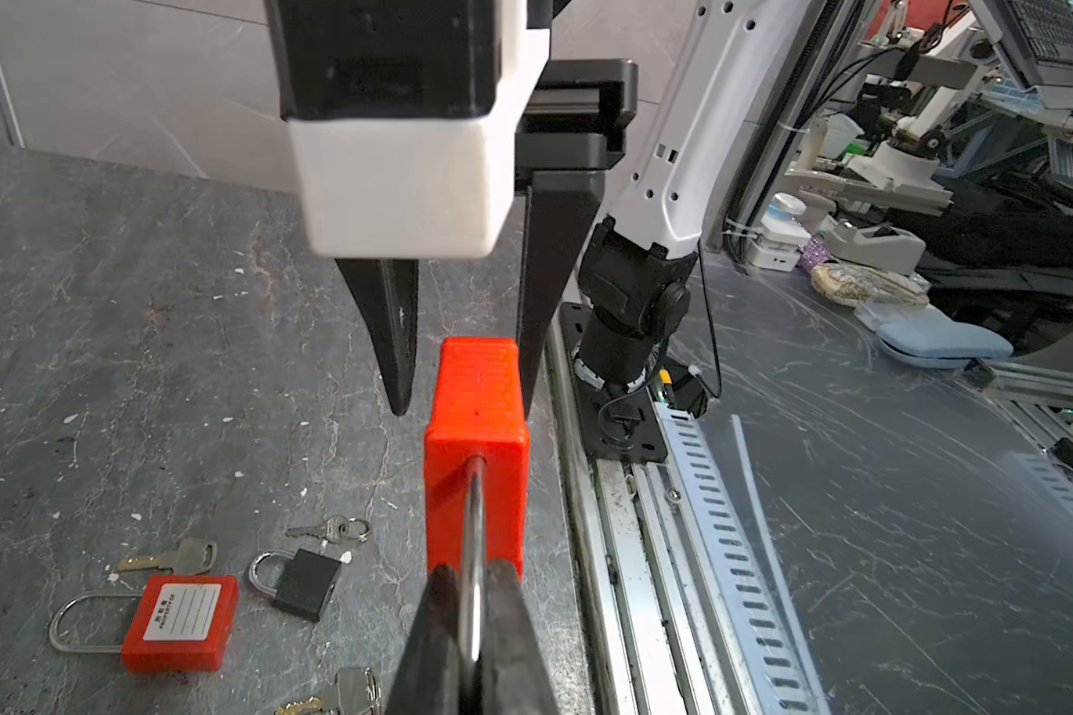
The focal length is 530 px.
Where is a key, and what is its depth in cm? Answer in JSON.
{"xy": [341, 528], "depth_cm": 34.9}
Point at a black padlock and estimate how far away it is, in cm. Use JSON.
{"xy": [309, 576], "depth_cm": 31.3}
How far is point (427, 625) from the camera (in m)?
0.077
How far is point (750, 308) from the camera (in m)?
0.662
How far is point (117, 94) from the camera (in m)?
0.698
